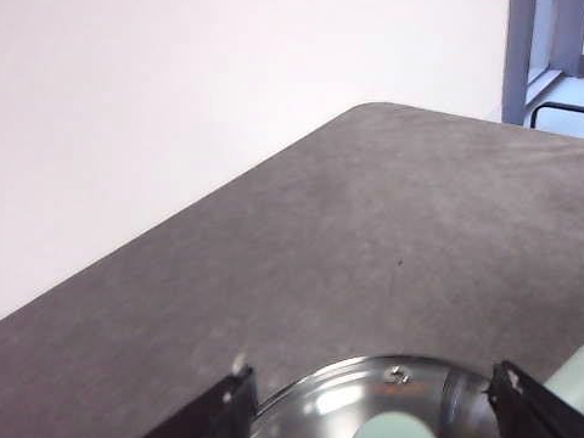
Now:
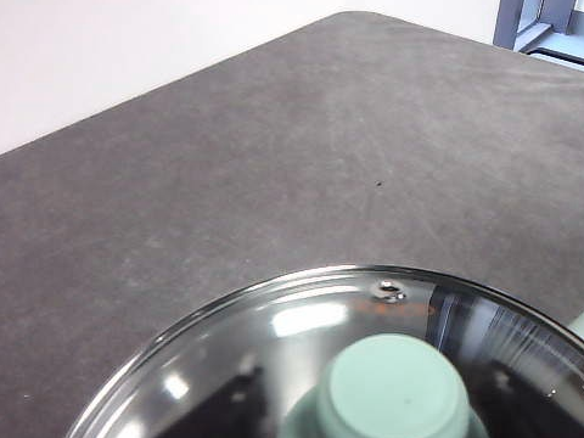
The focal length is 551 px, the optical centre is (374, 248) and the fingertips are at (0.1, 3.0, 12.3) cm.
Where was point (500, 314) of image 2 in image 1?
[480, 387]
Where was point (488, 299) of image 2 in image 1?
[469, 375]
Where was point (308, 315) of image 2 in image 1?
[341, 397]
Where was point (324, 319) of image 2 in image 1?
[352, 399]
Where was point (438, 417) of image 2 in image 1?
out of view
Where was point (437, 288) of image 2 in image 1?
[431, 369]
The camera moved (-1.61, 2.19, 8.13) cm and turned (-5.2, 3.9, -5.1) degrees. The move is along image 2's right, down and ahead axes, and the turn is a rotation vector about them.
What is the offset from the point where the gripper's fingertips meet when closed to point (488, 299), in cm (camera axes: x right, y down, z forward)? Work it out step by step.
Same point in image 1: (469, 375)
Lens distortion: small
With the camera's turn undone = (469, 375) rotated by (5.2, -3.9, 5.1) degrees = (420, 329)
Disparity in x = 420 − 488 = -68 px
Pixels from centre = 420 − 374 = 46 px
Depth = (focal length × move right − pixels from centre × move ahead) ÷ disparity = (551 × (-1.61) − 46 × 8.13) ÷ (-68) = (-887.11 − 373.98) ÷ (-68) = -1261.09 ÷ (-68) = 18.5 cm
Right of the camera = (x − centre x) × depth ÷ focal length = (488 − 374) × 18.5 ÷ 551 = 3.8 cm
Down from the camera = (y − centre y) × depth ÷ focal length = (299 − 248) × 18.5 ÷ 551 = 1.7 cm
From the fingertips = (right, down, depth) − fingertips = (3.8, 1.7, 18.5) − (0.1, 3.0, 12.3) = (3.7, -1.3, 6.2) cm
Between the fingers? no
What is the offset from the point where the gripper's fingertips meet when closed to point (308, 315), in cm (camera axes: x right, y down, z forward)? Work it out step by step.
Same point in image 1: (341, 397)
Lens distortion: small
With the camera's turn undone = (341, 397) rotated by (5.2, -3.9, 5.1) degrees = (293, 340)
Disparity in y = 340 − 315 = 25 px
Pixels from centre = 340 − 248 = 92 px
Depth = (focal length × move down − pixels from centre × move ahead) ÷ disparity = (551 × 2.19 − 92 × 8.13) ÷ 25 = (1206.69 − 747.96) ÷ 25 = 458.73 ÷ 25 = 18.3 cm
Right of the camera = (x − centre x) × depth ÷ focal length = (308 − 374) × 18.3 ÷ 551 = -2.2 cm
Down from the camera = (y − centre y) × depth ÷ focal length = (315 − 248) × 18.3 ÷ 551 = 2.2 cm
From the fingertips = (right, down, depth) − fingertips = (-2.2, 2.2, 18.3) − (0.1, 3.0, 12.3) = (-2.3, -0.8, 6.0) cm
Between the fingers? no
